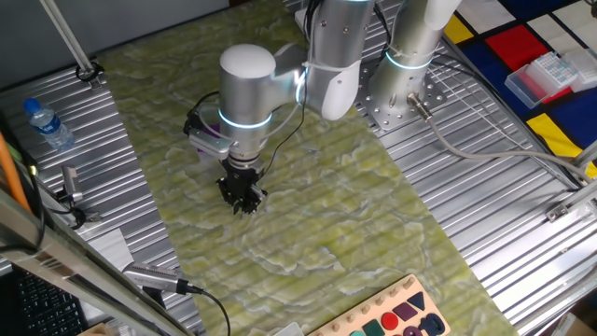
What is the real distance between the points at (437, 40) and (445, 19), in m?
0.07
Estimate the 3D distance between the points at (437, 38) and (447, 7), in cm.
11.0
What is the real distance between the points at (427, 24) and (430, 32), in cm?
2.8
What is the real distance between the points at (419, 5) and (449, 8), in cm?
6.5
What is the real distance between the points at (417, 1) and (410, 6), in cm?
3.1
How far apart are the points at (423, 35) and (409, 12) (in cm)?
6.2
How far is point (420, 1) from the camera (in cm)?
90.6
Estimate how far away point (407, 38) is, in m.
1.01
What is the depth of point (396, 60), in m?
1.07
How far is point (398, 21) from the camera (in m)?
1.00
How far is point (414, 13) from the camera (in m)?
0.95
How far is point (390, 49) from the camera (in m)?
1.07
